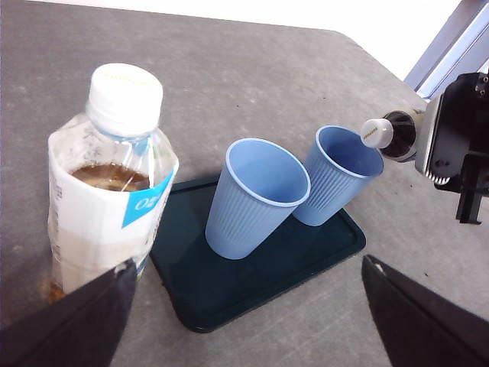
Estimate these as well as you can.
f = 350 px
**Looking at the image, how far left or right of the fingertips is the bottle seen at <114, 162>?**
left: 6.4 cm

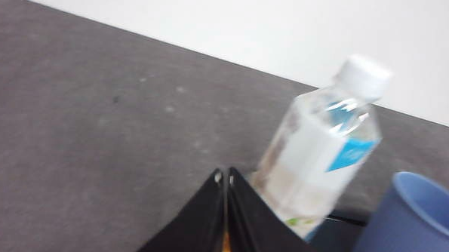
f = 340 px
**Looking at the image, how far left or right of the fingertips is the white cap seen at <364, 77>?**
right: 8.6 cm

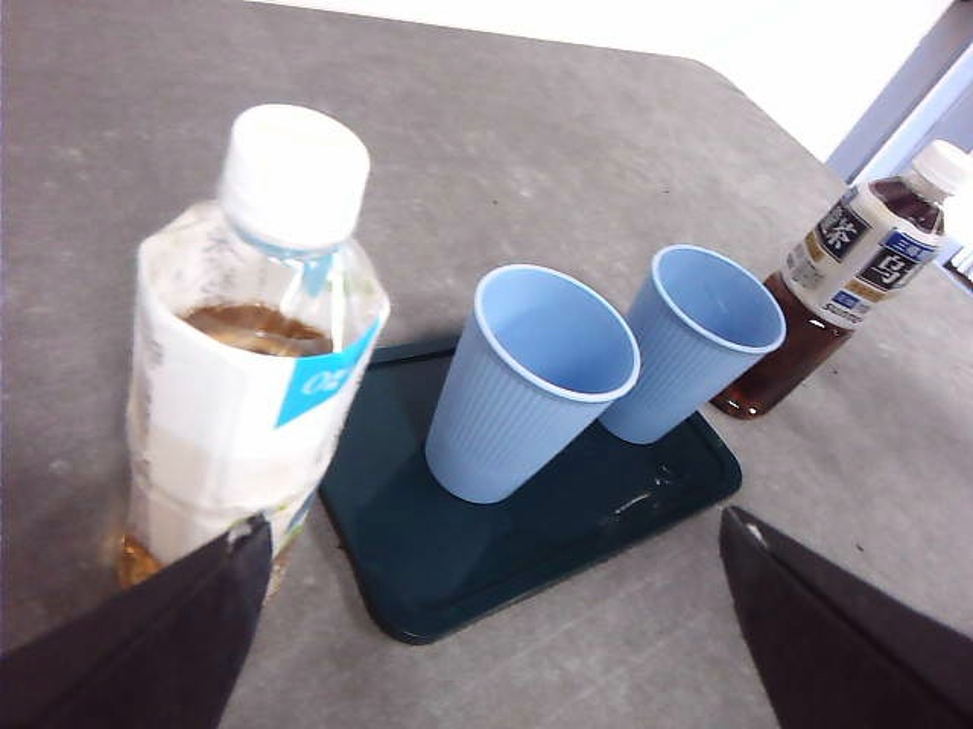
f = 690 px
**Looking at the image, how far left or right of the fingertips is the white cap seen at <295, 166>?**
left: 4.5 cm

